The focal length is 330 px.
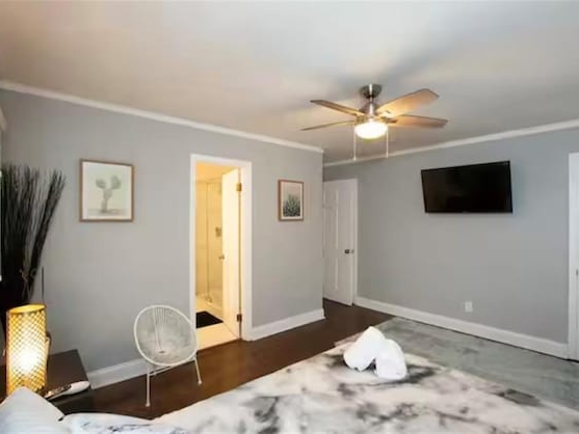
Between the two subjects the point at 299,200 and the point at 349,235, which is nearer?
the point at 299,200

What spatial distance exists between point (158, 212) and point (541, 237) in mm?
3941

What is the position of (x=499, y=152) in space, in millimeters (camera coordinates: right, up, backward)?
(2396, 743, -3803)

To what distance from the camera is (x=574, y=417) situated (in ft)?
4.75

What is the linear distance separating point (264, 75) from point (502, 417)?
2240 mm

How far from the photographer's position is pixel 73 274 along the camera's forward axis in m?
2.65

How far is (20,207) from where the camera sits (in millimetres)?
2231

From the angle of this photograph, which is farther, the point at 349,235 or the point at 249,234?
the point at 349,235

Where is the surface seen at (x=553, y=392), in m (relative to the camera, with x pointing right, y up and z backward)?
(2.16, -1.44, -2.73)

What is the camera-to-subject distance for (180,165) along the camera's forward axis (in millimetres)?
3262

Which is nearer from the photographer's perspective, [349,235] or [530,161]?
[530,161]

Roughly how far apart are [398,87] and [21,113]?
9.04ft

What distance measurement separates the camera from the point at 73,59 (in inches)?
78.6

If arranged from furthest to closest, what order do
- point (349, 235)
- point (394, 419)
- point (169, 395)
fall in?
point (349, 235), point (169, 395), point (394, 419)

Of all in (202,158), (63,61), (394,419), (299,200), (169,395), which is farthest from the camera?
(299,200)

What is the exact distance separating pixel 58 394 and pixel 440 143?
4438 mm

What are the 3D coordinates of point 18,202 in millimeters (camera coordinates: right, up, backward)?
(-1831, 95, -2231)

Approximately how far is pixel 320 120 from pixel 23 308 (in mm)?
2679

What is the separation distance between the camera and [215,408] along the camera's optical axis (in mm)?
1494

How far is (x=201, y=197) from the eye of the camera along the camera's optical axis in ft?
18.6

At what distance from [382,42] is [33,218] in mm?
2653

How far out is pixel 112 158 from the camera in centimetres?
285

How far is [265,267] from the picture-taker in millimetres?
4022
